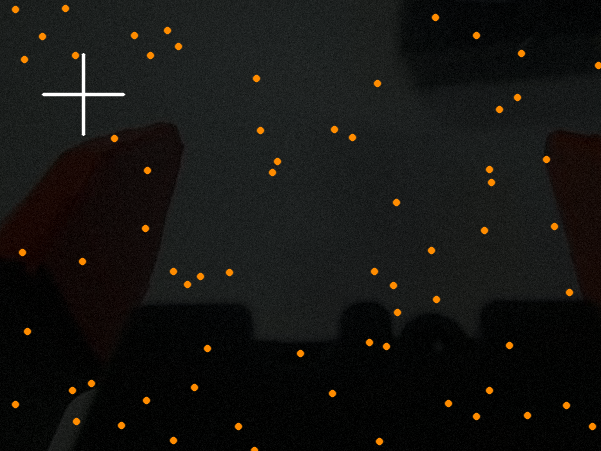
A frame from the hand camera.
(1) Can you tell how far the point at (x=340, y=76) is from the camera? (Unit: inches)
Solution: Its depth is about 6.3 in.
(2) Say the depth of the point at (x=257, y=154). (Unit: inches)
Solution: Roughly 6.6 in.
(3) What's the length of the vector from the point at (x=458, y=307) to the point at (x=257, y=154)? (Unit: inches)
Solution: I'd say 3.1 in.
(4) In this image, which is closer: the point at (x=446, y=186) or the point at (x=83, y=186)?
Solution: Looks like the point at (x=83, y=186).
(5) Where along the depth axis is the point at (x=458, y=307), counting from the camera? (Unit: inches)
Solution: Its depth is about 5.5 in.
